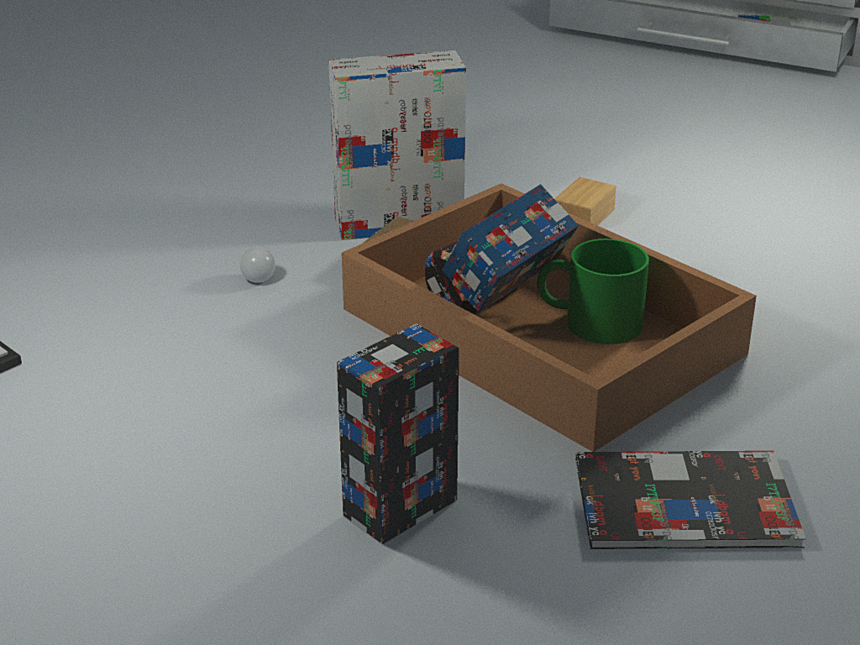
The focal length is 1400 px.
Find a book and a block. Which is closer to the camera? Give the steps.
Book: pixel (686, 500), depth ≈ 130.2 cm
Block: pixel (588, 199), depth ≈ 178.0 cm
Comparison: 130.2 < 178.0
Closer to the camera: book
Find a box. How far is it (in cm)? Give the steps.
Location: (509, 247)
Edge pixels: (454, 283), (564, 210)
Size in the image = √((564 - 454)² + (283 - 210)²) = 132 px
Real size ≈ 14.6 cm
Depth = focal length · real size / size in the image = 1400 · 14.6 / 132 = 154.8 cm
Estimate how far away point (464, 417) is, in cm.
143.4
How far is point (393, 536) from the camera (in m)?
1.271
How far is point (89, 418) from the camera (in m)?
1.433
